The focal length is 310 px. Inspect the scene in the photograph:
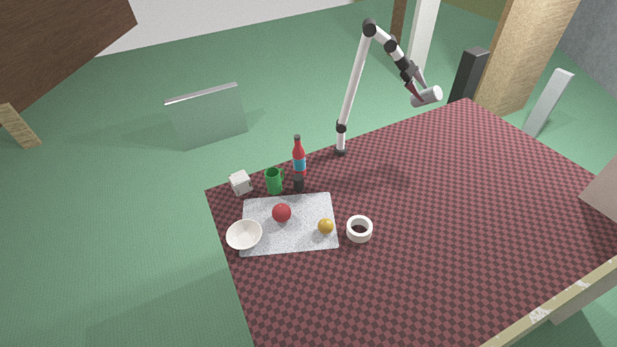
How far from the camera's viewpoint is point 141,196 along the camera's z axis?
2.48 metres

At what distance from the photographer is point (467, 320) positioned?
100.3 centimetres

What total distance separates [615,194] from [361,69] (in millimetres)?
1120

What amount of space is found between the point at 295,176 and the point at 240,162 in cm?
143.6

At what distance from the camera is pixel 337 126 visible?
1.46m

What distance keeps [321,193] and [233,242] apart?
44.7 centimetres

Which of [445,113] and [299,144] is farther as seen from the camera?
[445,113]

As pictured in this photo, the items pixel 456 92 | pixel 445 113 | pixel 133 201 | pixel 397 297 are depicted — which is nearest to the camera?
pixel 397 297

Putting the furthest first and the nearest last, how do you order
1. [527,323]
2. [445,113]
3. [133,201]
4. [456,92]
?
[133,201] > [456,92] > [445,113] > [527,323]

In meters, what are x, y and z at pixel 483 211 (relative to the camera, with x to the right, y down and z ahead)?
(0.749, 0.160, 1.308)

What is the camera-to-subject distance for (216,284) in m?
1.93

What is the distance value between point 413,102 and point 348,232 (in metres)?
0.64

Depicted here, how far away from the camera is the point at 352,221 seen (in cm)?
125.6

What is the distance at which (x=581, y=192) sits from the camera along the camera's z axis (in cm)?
135.6

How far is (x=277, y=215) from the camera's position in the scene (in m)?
1.26

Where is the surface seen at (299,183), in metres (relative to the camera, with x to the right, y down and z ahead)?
(-0.042, 0.045, 1.387)

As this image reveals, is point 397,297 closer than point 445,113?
Yes

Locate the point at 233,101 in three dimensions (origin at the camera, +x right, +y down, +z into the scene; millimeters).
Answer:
(-670, -645, 2744)

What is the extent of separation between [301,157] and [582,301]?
1529 mm

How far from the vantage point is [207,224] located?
7.402ft

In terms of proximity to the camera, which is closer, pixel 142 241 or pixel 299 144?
pixel 299 144

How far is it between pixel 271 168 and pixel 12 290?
1.97 m

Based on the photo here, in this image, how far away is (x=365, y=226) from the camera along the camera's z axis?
4.154ft
